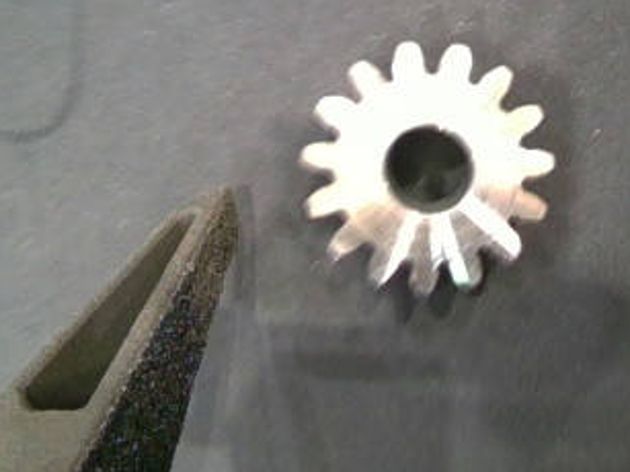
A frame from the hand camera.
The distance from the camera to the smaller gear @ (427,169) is 12.0 centimetres.
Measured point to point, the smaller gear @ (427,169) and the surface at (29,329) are 9.3 centimetres apart.
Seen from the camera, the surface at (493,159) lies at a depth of 10.8 centimetres.
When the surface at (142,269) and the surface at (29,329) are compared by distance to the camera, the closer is the surface at (142,269).
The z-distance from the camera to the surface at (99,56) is 14.3 centimetres.
